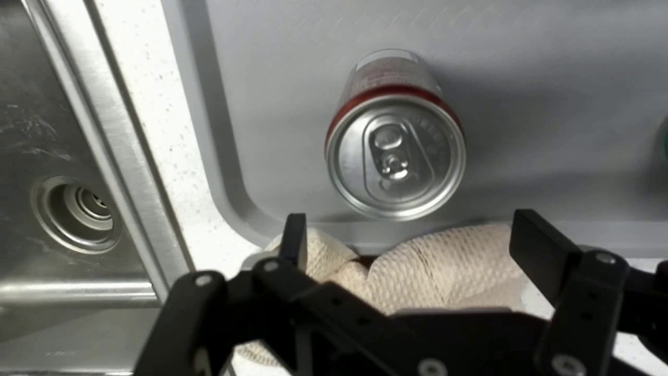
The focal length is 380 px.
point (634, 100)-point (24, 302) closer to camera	Point (634, 100)
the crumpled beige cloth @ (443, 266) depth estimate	24 centimeters
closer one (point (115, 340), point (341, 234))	Point (341, 234)
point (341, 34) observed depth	23 centimeters
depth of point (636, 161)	24 centimeters
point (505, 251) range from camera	23 centimeters
